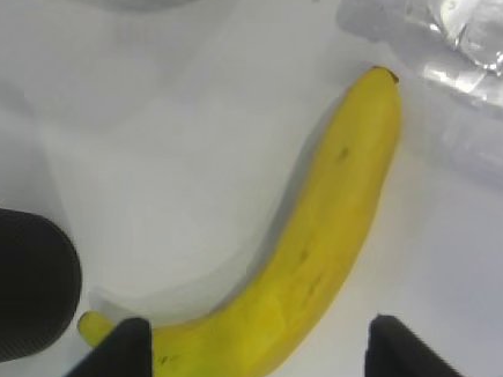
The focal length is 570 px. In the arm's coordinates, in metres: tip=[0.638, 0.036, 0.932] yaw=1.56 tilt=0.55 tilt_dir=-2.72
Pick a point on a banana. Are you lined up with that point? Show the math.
Banana: pixel (322, 250)
Going straight down, the gripper lands at: (336, 316)
Offset right in the picture ≈ -0.002 m
Offset up in the picture ≈ 0.029 m
Picture right, in the arm's axes = (cos(yaw), sin(yaw)) = (cos(1.56), sin(1.56)) = (0.011, 1.000)
Picture up, in the arm's axes = (-sin(yaw), cos(yaw)) = (-1.000, 0.011)
Move = offset right × picture right + offset up × picture up = -0.002 × (0.011, 1.000) + 0.029 × (-1.000, 0.011) = (-0.029, -0.002) m
Target = tip + move = (0.638, 0.036) + (-0.029, -0.002) = (0.609, 0.034) m
Length of the move = √((-0.029)² + (-0.002)²) = 0.029 m
Lined up (within 0.02 m)? 0.029 ≥ 0.02, so no
